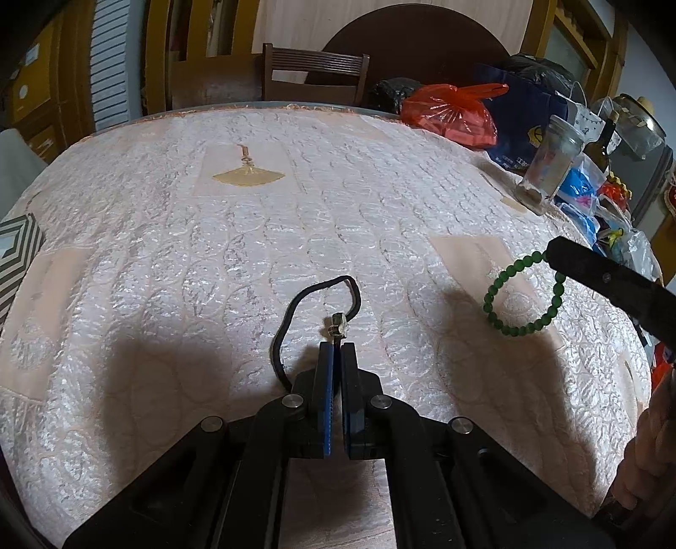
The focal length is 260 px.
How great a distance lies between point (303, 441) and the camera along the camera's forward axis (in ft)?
0.218

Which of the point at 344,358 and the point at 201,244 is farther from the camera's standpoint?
the point at 201,244

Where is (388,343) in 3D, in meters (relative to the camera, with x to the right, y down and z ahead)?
(0.028, 0.033, 0.140)

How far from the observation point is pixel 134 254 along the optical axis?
0.146 metres

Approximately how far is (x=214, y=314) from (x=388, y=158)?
0.301m

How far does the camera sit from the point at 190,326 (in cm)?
12.4

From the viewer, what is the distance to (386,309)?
0.156 metres

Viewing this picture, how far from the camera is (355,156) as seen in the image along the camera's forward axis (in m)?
0.301

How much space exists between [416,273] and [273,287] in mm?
100

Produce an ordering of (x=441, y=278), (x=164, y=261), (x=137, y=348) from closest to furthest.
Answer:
(x=137, y=348) → (x=164, y=261) → (x=441, y=278)

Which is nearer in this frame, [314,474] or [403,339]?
[314,474]

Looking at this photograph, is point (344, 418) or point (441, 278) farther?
point (441, 278)

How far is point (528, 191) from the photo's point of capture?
0.341 meters

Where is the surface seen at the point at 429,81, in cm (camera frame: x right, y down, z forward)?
(40.8, -89.7, 84.0)

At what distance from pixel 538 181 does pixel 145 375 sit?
1.759 ft

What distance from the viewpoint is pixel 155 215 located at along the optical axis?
17.5 centimetres

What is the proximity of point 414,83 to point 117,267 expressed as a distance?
3.122ft

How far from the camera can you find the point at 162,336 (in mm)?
116

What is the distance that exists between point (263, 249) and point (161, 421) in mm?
124

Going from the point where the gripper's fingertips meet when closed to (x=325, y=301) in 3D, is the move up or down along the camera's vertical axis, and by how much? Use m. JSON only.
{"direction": "up", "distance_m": 0.025}

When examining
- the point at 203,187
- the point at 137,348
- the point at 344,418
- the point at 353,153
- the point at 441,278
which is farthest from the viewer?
the point at 353,153

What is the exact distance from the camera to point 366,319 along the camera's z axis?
0.149 m

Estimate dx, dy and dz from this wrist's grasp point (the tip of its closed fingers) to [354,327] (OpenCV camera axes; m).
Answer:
(0.009, -0.011, 0.013)

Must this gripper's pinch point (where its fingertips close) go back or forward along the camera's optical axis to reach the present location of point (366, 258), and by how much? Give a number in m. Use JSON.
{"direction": "forward", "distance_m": 0.051}

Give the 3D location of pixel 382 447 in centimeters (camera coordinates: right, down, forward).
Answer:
(1.3, 4.9, 6.6)

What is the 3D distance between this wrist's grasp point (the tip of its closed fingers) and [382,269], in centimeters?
7.2

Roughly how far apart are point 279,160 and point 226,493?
0.959ft
